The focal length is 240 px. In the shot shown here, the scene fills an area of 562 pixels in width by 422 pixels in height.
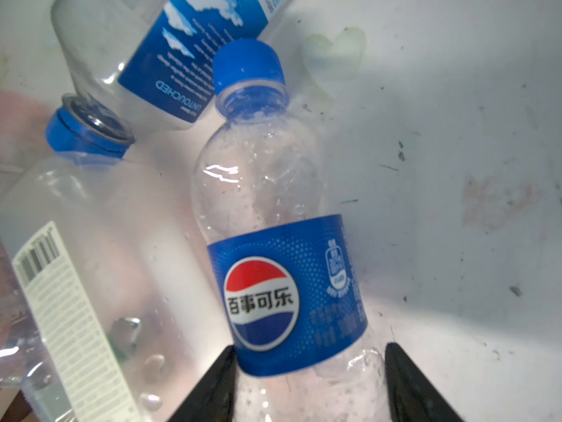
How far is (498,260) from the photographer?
0.10m

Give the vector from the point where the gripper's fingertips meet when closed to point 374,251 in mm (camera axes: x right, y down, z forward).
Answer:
(38, -35, 24)

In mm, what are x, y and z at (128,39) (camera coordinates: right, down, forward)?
(-57, -61, 101)

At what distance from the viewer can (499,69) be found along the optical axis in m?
0.10

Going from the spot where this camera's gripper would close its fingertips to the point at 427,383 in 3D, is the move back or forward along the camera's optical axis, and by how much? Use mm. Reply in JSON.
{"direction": "back", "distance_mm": 26}

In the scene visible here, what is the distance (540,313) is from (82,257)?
0.635 ft

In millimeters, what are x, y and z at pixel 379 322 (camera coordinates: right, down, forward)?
(50, 53, 114)

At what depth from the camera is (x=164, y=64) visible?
0.11 m

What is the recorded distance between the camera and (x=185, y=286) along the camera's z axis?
0.14 m

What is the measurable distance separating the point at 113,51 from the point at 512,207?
0.18 meters

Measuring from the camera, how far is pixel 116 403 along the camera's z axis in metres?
0.09

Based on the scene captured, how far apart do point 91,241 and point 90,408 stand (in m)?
0.06

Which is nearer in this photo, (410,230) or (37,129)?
(410,230)

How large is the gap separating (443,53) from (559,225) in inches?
3.50

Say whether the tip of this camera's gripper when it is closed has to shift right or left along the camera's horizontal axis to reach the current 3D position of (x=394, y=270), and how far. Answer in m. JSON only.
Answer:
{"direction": "right", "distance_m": 0.047}

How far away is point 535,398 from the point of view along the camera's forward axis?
90mm

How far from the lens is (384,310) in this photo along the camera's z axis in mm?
113

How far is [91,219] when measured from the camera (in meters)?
0.11

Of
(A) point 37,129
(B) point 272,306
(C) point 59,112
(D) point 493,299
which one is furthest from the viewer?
(A) point 37,129

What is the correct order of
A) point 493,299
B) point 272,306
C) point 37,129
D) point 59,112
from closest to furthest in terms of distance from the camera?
point 272,306 < point 493,299 < point 59,112 < point 37,129

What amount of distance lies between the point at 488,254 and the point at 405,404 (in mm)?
75

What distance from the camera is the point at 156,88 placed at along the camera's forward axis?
0.368 feet

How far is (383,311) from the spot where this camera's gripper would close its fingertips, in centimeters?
4.8

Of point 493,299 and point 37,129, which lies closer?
point 493,299

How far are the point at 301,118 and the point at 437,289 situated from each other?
0.11 m

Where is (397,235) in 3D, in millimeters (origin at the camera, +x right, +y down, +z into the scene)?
(59, 12, 112)

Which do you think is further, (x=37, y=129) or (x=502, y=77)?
(x=37, y=129)
